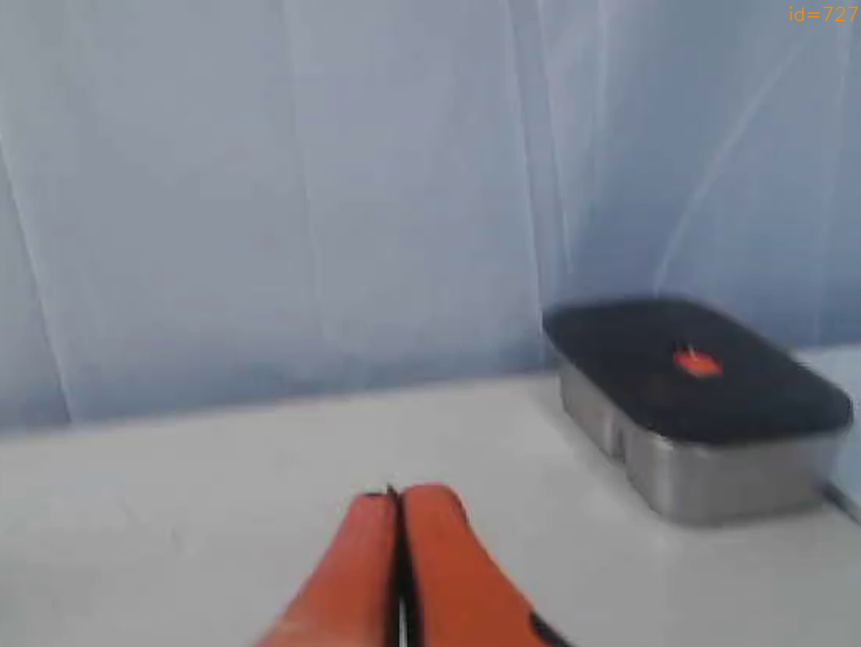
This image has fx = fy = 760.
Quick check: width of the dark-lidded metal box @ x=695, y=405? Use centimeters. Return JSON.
{"answer_cm": 25.2}
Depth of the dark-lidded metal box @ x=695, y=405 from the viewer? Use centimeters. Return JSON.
{"answer_cm": 51.0}
